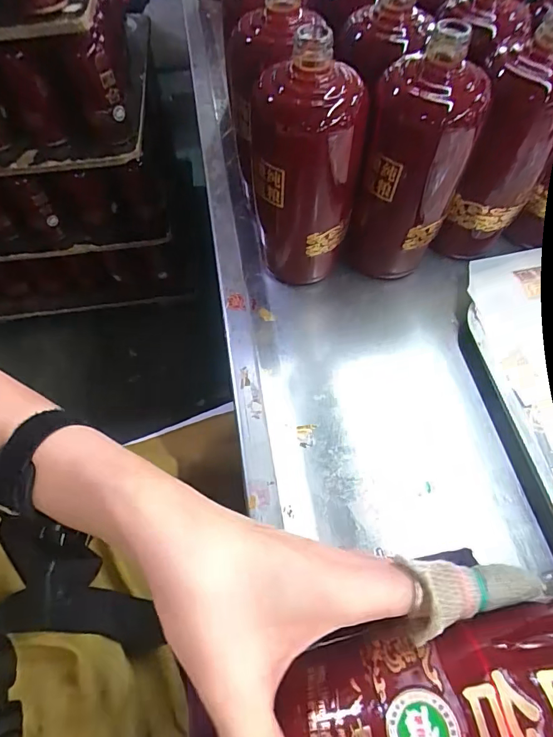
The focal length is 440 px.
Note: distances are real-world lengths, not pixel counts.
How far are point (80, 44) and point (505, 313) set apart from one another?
75.1 centimetres

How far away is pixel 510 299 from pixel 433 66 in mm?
200

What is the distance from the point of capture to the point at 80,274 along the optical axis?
113.1cm

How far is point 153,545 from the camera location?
0.587 feet

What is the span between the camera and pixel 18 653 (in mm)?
282

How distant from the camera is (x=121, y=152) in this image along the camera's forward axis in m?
0.844

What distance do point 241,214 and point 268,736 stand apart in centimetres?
45.8

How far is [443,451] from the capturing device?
33.8cm

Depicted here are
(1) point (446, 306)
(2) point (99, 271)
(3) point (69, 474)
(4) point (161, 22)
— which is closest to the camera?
(3) point (69, 474)

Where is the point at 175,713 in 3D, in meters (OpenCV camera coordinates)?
(-0.078, 0.268, 0.339)

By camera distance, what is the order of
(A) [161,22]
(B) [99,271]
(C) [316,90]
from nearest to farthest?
1. (C) [316,90]
2. (B) [99,271]
3. (A) [161,22]

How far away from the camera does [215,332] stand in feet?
4.242

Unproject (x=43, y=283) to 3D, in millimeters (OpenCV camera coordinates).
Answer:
(-604, -220, 1130)

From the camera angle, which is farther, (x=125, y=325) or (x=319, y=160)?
(x=125, y=325)

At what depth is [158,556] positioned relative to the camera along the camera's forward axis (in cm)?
17.6

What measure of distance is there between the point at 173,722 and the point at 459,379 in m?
0.354

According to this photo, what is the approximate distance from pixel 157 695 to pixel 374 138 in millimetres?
458

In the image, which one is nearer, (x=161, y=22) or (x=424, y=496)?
(x=424, y=496)

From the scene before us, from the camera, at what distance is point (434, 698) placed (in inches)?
6.51

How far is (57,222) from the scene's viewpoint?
95.7cm

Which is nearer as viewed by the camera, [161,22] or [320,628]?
[320,628]

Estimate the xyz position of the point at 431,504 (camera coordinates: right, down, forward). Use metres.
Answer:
(0.113, 0.099, 0.317)

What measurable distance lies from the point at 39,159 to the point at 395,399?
2.738 feet
